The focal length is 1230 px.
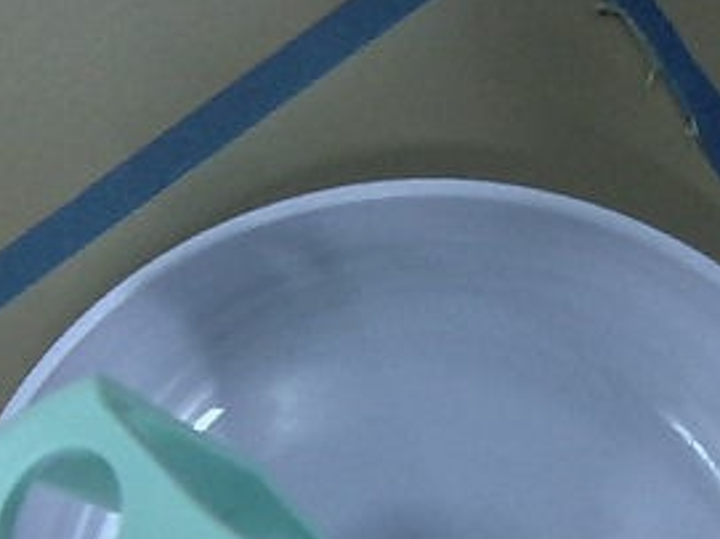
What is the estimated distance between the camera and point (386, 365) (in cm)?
25.8

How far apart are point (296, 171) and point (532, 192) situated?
55 millimetres

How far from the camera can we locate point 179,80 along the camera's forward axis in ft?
0.882

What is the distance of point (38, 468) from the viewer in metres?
0.179

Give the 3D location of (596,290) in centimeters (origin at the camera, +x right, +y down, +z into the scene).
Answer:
(4.7, 0.4, 24.5)

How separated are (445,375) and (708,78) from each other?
0.083 metres

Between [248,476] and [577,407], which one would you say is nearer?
[248,476]

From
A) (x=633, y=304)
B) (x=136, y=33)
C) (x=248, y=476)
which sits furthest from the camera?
(x=136, y=33)

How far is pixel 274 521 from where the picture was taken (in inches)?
8.07

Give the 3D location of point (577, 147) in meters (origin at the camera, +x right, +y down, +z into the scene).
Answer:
(0.046, -0.026, 0.258)

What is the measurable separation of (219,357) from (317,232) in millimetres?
35

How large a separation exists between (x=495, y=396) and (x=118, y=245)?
0.086 metres

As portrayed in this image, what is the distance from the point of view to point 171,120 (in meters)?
0.269

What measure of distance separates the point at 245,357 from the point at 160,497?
0.323 feet

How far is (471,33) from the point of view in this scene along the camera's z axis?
0.858 feet

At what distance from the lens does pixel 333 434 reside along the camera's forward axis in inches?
10.21

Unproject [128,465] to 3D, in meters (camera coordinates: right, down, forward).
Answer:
(-0.031, 0.026, 0.166)

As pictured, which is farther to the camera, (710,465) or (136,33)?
(136,33)

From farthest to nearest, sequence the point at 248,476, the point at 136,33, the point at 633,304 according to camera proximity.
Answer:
the point at 136,33 > the point at 633,304 > the point at 248,476

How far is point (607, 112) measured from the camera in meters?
0.258

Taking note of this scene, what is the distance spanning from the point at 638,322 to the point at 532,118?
0.049 meters

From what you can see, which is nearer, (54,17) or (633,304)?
(633,304)

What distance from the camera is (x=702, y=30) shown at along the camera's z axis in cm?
25.6
